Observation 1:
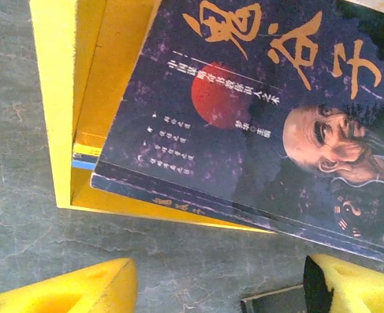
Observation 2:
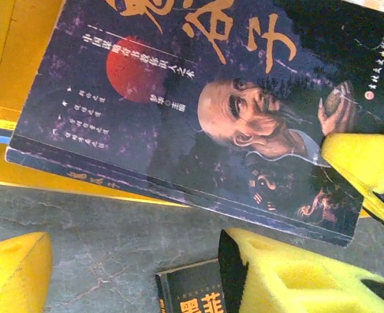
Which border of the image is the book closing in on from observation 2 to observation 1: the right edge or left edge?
right edge
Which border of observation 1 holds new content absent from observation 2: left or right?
left
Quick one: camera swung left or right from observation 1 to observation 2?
right
